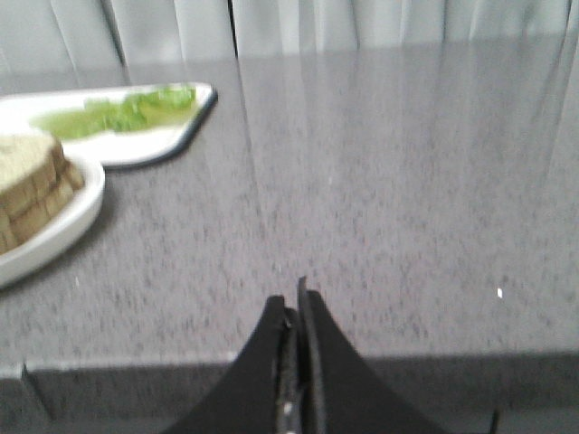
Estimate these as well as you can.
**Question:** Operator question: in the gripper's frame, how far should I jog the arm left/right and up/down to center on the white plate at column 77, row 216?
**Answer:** left 13.3 centimetres / down 3.1 centimetres

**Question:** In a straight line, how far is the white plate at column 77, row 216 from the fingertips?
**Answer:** approx. 20.7 centimetres

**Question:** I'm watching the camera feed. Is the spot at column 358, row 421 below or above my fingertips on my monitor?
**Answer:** below

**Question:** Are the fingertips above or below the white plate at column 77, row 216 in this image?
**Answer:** below

